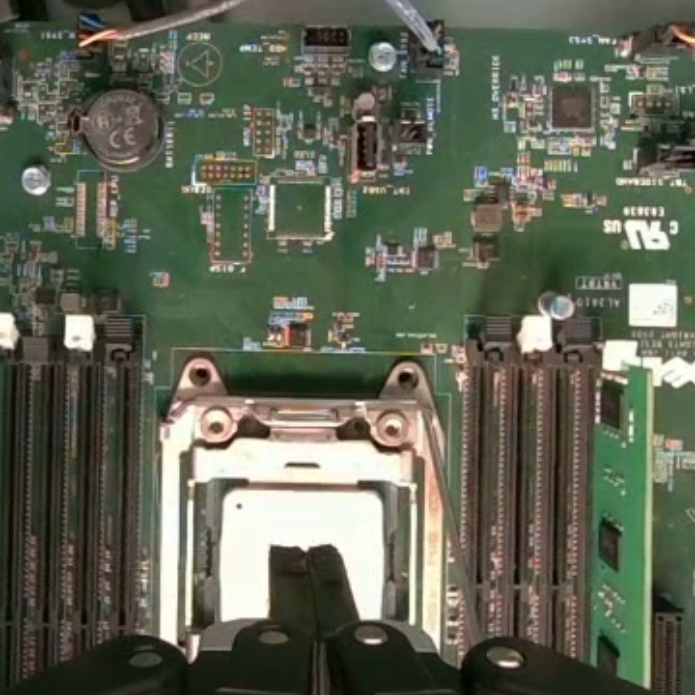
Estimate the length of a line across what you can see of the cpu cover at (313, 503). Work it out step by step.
True size ≈ 7.8 cm
Opposite edges: (159, 503), (448, 503)
Size in pixels = 448 − 159 = 289 px
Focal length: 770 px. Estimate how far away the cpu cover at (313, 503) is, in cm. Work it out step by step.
Distance from the camera = focal length × true size ÷ size in pixels = 770 × 7.8 ÷ 289 = 20.8 cm
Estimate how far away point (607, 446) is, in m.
0.192
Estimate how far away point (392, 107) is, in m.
0.208
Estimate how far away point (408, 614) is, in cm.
20.2
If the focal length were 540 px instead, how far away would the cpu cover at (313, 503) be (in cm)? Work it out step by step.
Distance from the camera = focal length × true size ÷ size in pixels = 540 × 7.8 ÷ 289 = 14.6 cm
